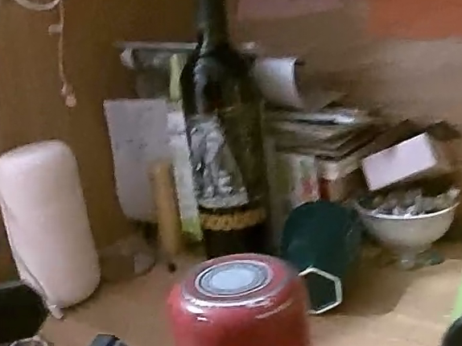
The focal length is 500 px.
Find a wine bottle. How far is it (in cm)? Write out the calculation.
Pixel: (220, 96)
Edges: (184, 115), (261, 104)
Span in the image = √((261 - 184)² + (115 - 104)²) = 78 px
Physical span ≈ 7.1 cm
Distance from the camera = focal length × physical span / span in the image = 500 × 7.1 / 78 = 45.5 cm
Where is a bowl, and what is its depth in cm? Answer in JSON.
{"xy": [409, 234], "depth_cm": 46.9}
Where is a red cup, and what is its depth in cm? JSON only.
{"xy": [238, 314], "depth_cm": 18.6}
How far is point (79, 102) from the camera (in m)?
0.512
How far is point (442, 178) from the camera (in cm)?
50.4
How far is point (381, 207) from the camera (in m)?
0.477
